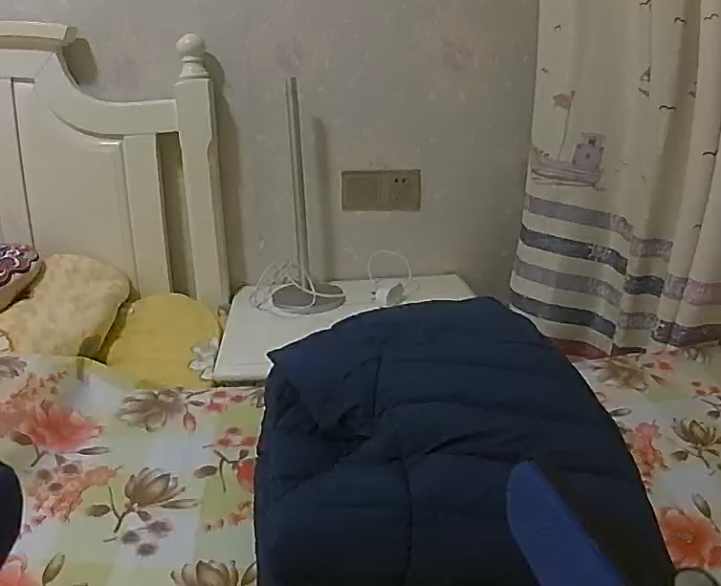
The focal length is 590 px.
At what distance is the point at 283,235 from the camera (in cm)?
128.9

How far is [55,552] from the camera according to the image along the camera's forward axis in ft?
1.229

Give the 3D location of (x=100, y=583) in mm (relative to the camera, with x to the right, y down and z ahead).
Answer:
(-178, 210, 355)

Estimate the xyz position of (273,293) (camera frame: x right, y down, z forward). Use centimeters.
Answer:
(-18.5, 0.2, 124.8)

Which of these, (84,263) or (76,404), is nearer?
(76,404)

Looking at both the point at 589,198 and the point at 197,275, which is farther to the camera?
the point at 197,275

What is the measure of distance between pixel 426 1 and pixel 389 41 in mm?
122

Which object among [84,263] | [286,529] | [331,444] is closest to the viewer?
[286,529]

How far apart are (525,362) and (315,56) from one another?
3.003 feet

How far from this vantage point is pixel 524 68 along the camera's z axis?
121.9cm

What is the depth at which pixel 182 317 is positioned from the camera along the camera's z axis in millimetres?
1137

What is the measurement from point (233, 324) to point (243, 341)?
0.081 meters

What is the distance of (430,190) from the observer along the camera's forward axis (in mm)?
1294

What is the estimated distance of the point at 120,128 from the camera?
111.9 cm

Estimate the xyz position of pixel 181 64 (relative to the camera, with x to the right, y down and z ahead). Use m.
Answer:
(-0.350, -0.466, 1.093)

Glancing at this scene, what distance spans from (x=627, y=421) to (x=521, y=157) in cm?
86.4

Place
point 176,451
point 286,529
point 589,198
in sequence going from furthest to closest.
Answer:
point 589,198 → point 176,451 → point 286,529

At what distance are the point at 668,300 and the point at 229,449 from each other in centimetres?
55.1

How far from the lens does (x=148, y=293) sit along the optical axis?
124.7 centimetres

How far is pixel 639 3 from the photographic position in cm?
80.8

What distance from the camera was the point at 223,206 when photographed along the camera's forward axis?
124.4 cm

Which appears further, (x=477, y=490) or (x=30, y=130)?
(x=30, y=130)

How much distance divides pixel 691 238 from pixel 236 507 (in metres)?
0.588
